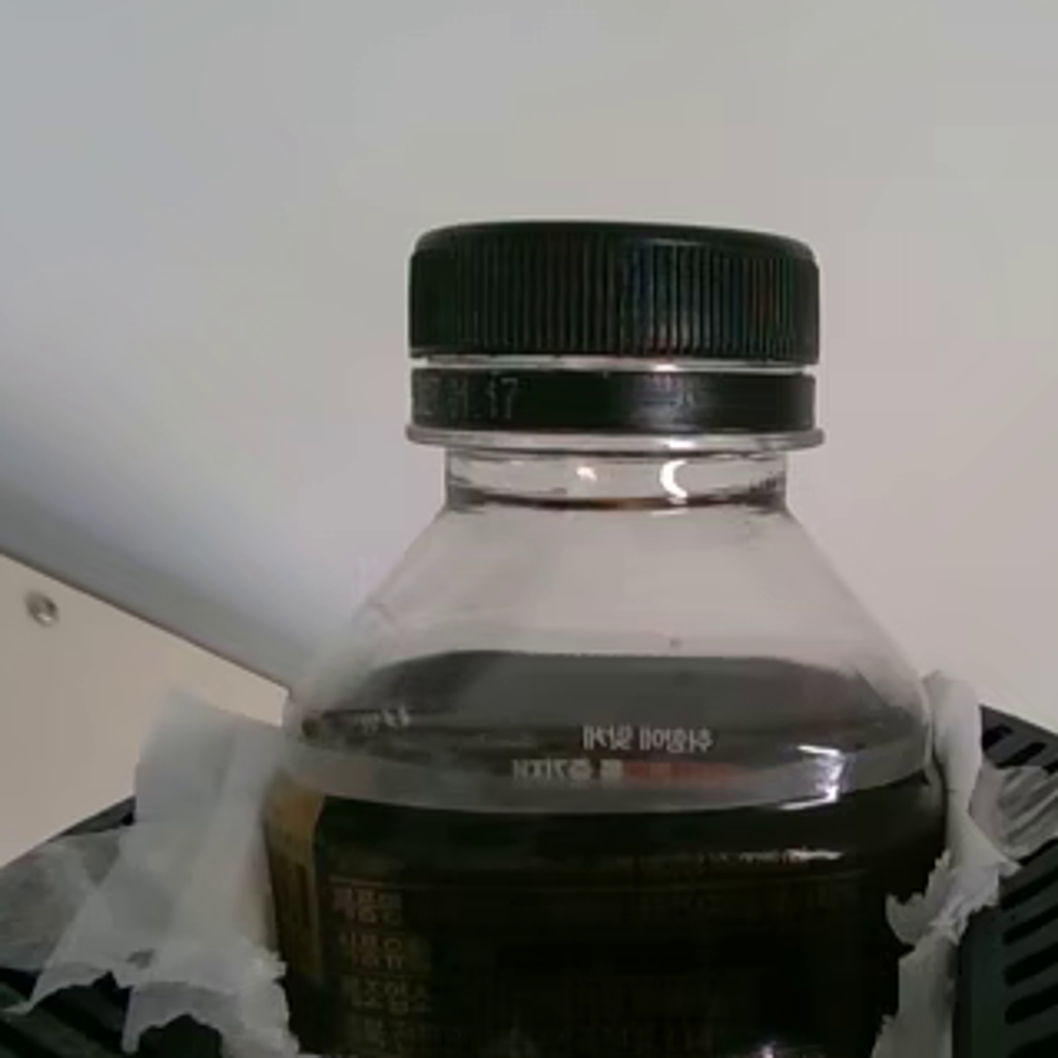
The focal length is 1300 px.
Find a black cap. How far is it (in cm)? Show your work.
Location: (608, 293)
Opposite edges: (613, 223), (613, 432)
Size in pixels = 432 - 223 = 209 px
Actual size ~ 1.6 cm
Distance = focal length * actual size / size in pixels = 1300 * 1.6 / 209 = 10.0 cm
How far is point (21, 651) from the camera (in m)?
0.520
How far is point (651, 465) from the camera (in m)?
0.104
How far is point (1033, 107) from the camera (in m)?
0.446
